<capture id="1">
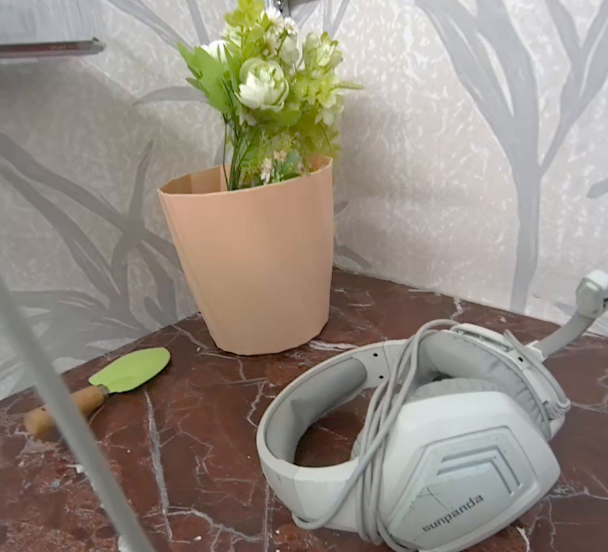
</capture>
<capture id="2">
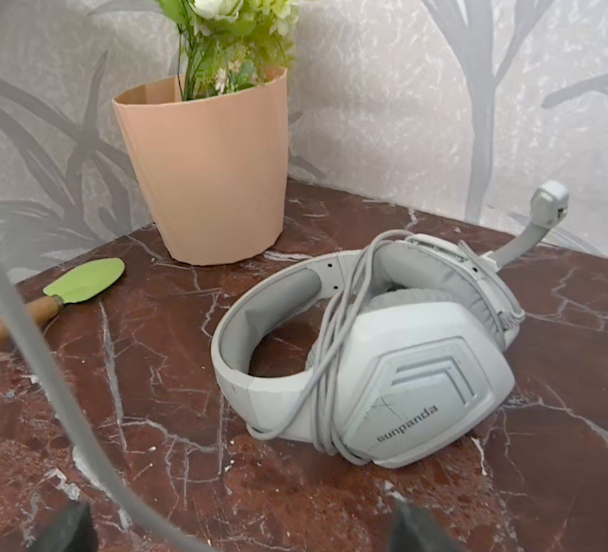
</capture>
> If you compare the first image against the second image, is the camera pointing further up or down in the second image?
Down
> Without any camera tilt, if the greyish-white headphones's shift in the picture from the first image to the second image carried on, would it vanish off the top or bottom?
Top
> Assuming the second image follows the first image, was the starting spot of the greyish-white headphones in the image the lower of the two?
Yes
